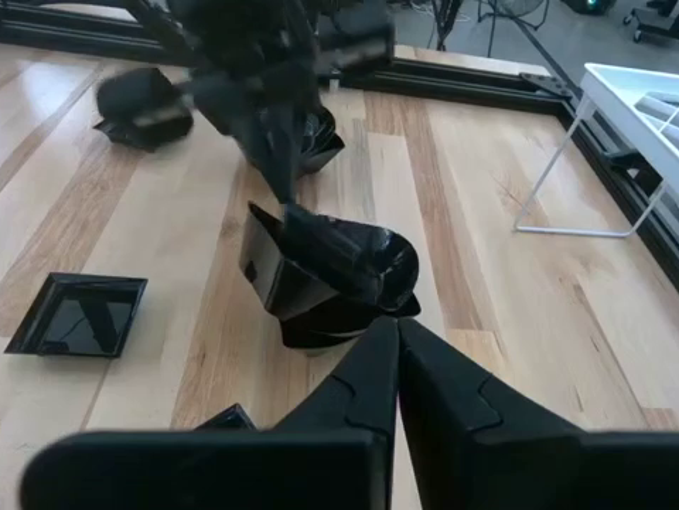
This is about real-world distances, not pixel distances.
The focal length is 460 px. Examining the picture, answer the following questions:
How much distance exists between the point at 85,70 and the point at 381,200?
385 mm

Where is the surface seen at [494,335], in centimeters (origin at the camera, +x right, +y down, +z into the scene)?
(11.6, 6.0, 33.7)

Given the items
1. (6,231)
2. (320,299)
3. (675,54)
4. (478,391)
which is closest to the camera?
(478,391)

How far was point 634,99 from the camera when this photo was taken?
310 mm

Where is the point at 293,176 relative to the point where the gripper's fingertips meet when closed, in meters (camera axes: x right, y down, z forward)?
(-0.045, -0.072, 0.202)

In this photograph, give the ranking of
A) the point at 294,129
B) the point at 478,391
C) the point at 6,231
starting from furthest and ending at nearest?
1. the point at 6,231
2. the point at 294,129
3. the point at 478,391

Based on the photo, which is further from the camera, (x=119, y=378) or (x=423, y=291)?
(x=423, y=291)

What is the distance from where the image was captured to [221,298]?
12.96 inches

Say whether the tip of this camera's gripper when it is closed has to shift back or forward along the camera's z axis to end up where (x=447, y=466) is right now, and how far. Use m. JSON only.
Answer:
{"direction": "back", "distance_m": 0.042}

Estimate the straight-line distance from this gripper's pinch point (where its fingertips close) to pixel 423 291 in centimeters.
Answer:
25.6

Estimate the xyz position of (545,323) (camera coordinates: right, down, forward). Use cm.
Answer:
(16.2, 5.4, 35.2)

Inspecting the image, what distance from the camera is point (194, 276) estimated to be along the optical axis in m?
0.340

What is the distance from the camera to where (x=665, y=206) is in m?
0.457

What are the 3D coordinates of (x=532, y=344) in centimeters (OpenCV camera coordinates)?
(14.4, 6.7, 33.5)

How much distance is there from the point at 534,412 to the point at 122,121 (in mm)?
332

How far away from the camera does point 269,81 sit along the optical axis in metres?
0.288

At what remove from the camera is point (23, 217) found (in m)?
0.360

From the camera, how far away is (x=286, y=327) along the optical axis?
26.8 cm

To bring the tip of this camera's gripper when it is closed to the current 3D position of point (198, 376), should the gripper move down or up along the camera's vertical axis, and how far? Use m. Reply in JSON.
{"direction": "down", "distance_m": 0.056}

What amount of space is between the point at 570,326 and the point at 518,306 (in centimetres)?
4.2

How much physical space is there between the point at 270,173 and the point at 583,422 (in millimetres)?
264

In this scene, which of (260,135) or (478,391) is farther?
(260,135)

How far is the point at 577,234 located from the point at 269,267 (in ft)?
1.094

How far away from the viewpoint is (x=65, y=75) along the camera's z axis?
0.523m

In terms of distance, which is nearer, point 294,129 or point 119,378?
point 119,378

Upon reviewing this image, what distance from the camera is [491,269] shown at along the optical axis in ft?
1.271

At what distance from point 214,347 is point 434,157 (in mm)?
324
